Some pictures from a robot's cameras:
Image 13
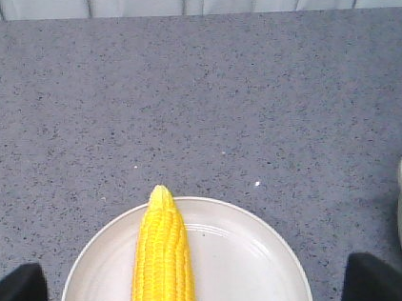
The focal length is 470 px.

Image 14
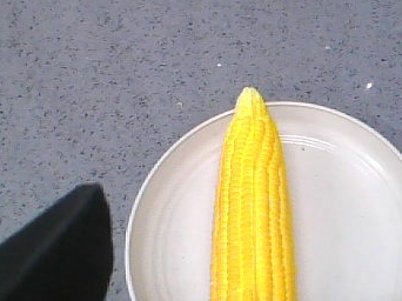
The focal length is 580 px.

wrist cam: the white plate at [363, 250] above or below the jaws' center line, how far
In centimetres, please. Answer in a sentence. The gripper-frame vertical offset from the gripper line to the white plate at [363, 250] comes out to 17.7 centimeters down.
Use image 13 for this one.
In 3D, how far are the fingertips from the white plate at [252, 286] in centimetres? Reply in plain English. Straight-line range from the fingertips to the white plate at [252, 286]: 29.0 centimeters.
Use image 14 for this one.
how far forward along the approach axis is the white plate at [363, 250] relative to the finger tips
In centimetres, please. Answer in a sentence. The remaining forward travel before the fingers are even with the white plate at [363, 250] is 21.2 centimeters.
